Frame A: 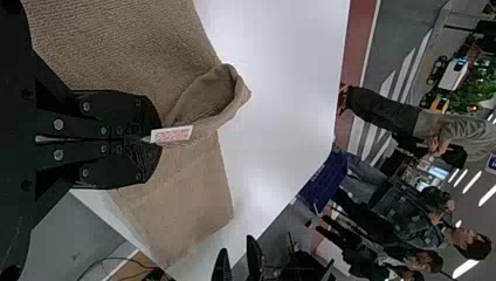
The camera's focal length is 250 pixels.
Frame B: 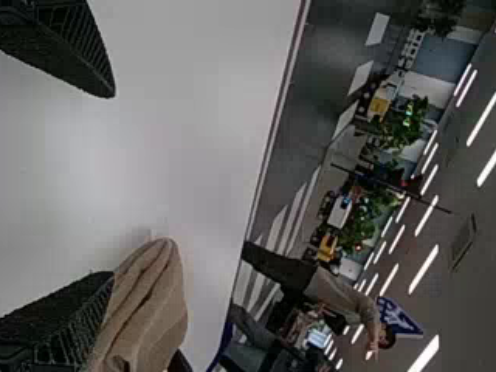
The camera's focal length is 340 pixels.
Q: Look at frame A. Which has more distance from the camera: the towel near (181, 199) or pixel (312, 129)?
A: Pixel (312, 129).
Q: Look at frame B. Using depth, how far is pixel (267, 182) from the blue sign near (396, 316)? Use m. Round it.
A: 1.9 m.
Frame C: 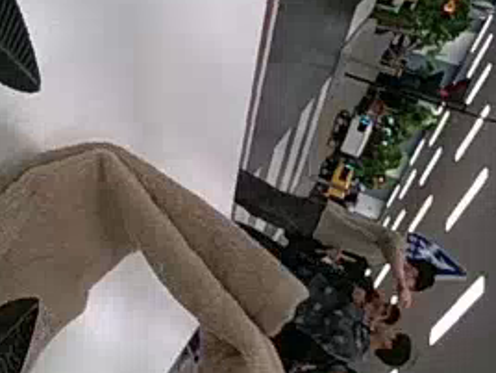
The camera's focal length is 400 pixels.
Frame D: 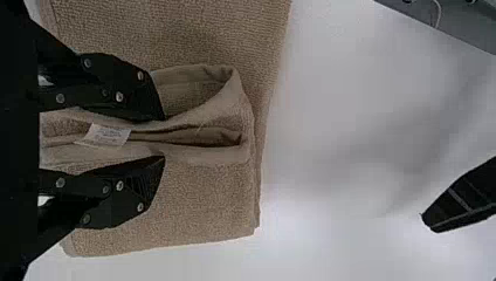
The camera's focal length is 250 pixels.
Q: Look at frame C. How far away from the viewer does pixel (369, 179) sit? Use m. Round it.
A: 9.2 m.
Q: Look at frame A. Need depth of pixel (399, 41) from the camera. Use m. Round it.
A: 3.8 m.
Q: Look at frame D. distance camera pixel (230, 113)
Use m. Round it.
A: 0.2 m.
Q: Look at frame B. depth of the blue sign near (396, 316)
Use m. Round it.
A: 3.2 m.
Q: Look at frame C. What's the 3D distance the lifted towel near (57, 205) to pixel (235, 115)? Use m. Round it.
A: 0.3 m.
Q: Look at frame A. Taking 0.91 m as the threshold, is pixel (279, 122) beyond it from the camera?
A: No.
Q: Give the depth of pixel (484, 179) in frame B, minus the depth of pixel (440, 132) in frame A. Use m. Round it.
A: 3.1 m.
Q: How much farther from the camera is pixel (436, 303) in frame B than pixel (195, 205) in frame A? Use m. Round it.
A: 4.7 m.
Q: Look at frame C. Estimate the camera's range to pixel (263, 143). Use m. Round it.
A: 4.2 m.
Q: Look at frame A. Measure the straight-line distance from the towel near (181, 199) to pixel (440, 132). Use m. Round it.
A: 2.5 m.
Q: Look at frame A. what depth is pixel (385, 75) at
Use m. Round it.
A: 4.0 m.
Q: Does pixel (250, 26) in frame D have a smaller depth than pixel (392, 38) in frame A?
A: Yes.
